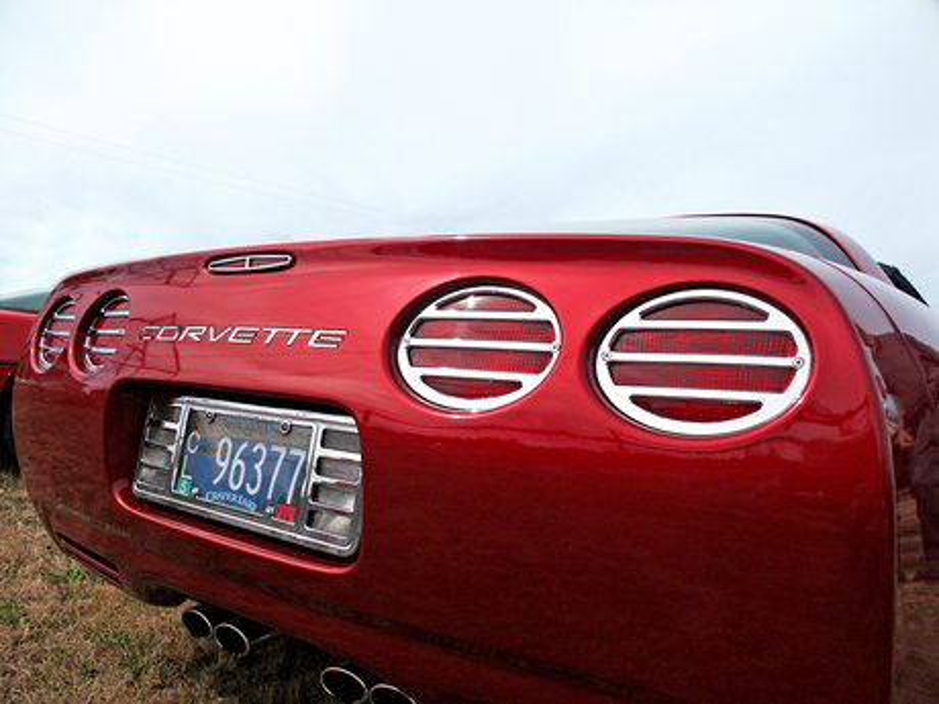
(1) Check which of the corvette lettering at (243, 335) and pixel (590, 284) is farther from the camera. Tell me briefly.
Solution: My answer is the corvette lettering at (243, 335).
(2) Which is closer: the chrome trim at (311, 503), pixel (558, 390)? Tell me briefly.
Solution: Pixel (558, 390).
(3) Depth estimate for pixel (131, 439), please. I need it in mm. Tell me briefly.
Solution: Pixel (131, 439) sits about 1227 mm away.
